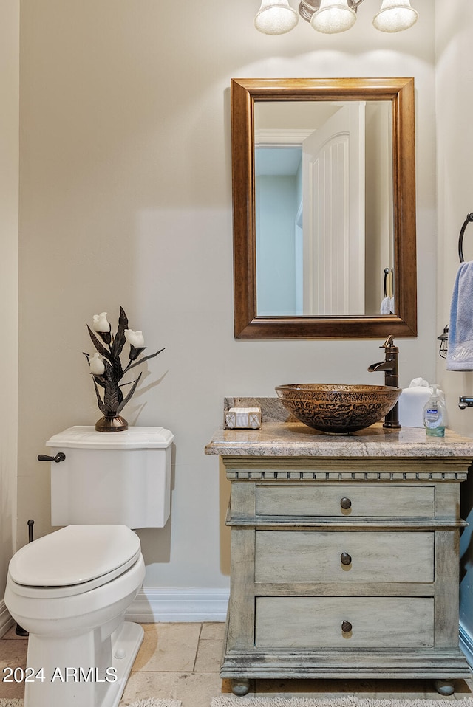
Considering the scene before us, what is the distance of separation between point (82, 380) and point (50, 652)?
1.02m

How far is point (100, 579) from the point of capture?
4.54 feet

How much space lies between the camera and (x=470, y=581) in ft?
5.59

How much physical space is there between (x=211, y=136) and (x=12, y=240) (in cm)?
92

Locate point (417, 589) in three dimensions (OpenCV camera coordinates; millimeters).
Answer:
(557, 725, 1555)

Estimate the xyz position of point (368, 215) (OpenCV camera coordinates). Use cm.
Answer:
(54, -57, 208)

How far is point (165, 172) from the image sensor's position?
209cm

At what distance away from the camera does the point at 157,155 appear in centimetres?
209

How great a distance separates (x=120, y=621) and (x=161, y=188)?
1.61 m

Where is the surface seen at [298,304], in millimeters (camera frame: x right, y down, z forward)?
(256, -202, 2080)

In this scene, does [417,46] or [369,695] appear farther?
[417,46]

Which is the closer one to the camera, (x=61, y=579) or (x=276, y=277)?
(x=61, y=579)

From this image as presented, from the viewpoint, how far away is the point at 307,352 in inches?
82.4

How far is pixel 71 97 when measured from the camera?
6.88ft

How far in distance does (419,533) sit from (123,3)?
2312 mm

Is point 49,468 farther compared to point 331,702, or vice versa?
point 49,468

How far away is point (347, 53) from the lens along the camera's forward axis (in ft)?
6.79

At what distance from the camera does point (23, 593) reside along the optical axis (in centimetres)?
133

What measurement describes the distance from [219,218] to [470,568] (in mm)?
1589

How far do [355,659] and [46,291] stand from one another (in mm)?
1747

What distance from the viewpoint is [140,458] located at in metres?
1.90
